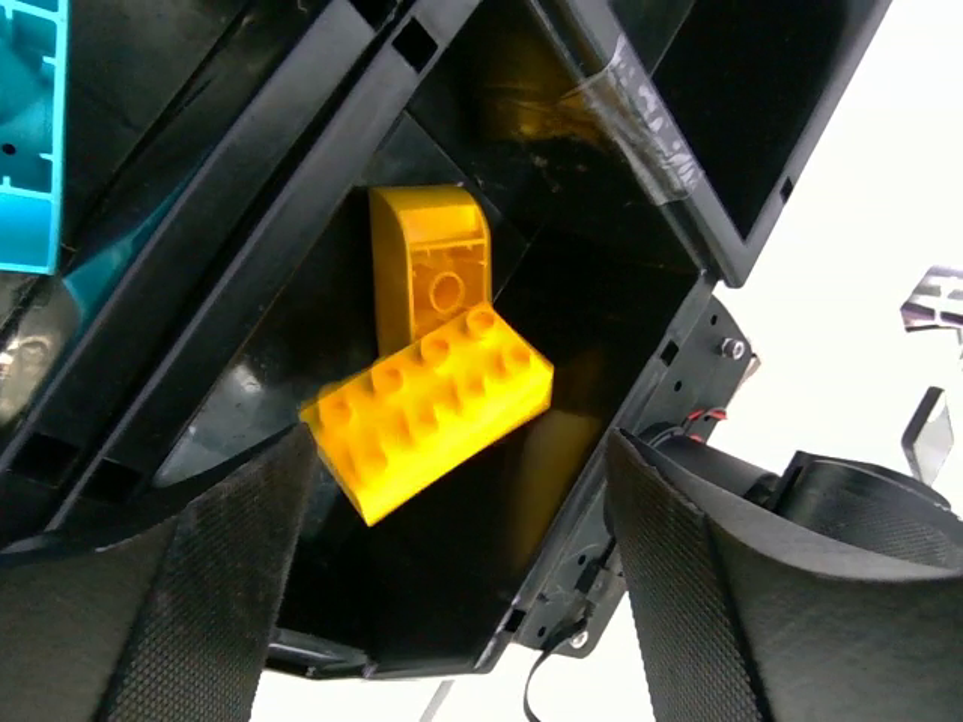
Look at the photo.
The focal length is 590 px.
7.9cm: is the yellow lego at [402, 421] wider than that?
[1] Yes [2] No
2
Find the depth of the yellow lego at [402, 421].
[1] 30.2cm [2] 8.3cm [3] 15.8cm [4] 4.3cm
3
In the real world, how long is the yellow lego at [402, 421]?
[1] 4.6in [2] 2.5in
2
